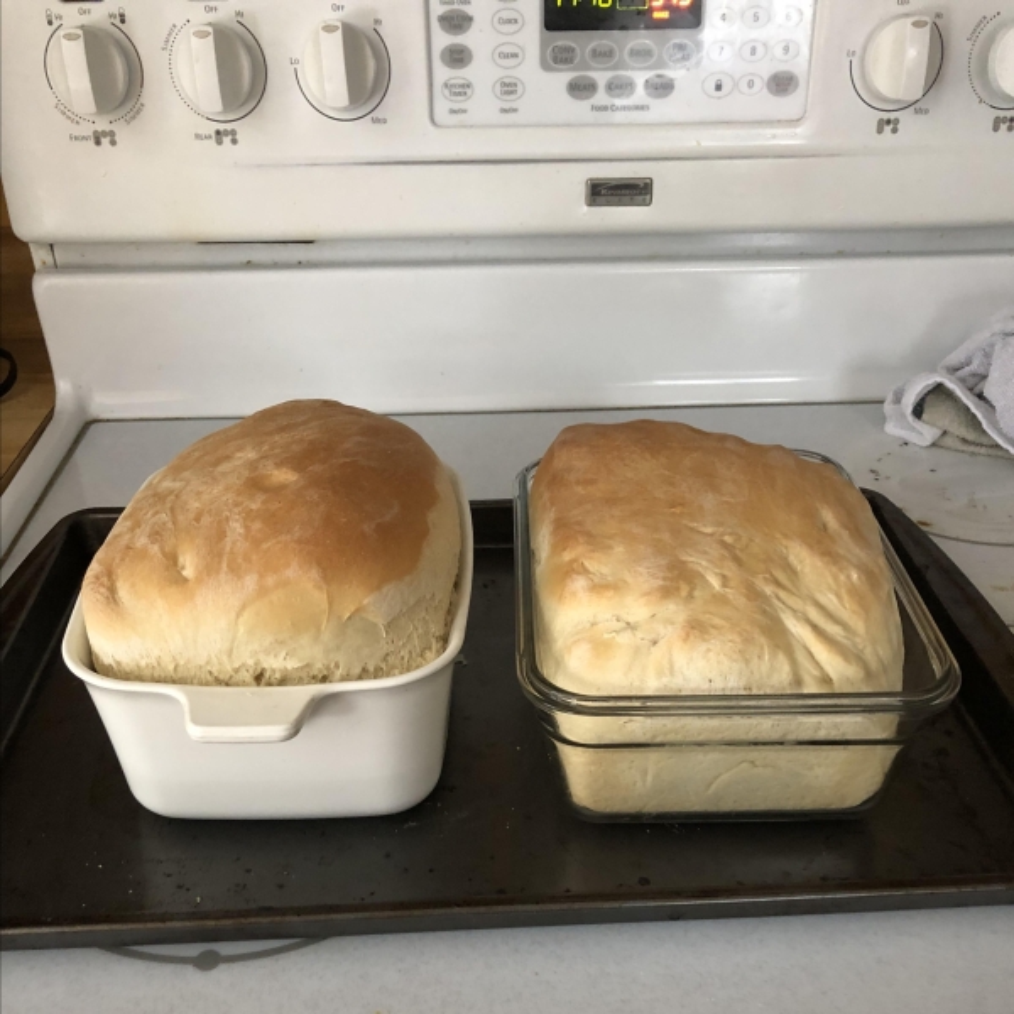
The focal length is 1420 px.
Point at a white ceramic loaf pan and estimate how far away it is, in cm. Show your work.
Location: (279, 734)
Edge pixels: (114, 747), (445, 720)
Span in pixels = √((445 − 114)² + (747 − 720)²) = 332 px
True span ≈ 11.1 cm
Depth = focal length × true span / span in pixels = 1420 × 11.1 / 332 = 47.5 cm
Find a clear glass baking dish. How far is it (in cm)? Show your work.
Location: (730, 729)
Edge pixels: (541, 722), (947, 705)
Span in pixels = √((947 − 541)² + (722 − 705)²) = 406 px
True span ≈ 13.5 cm
Depth = focal length × true span / span in pixels = 1420 × 13.5 / 406 = 47.2 cm
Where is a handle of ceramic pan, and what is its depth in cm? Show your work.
Location: (245, 712)
Edge pixels: (185, 714), (311, 708)
Span in pixels = √((311 − 185)² + (714 − 708)²) = 126 px
True span ≈ 4.0 cm
Depth = focal length × true span / span in pixels = 1420 × 4.0 / 126 = 45.1 cm
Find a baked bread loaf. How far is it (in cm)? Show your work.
Location: (708, 621)
Edge pixels: (597, 428), (823, 810)
Span in pixels = √((823 − 597)² + (810 − 428)²) = 444 px
True span ≈ 15.2 cm
Depth = focal length × true span / span in pixels = 1420 × 15.2 / 444 = 48.6 cm
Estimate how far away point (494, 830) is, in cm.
49.0
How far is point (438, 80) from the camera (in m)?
0.640
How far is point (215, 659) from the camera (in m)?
0.473
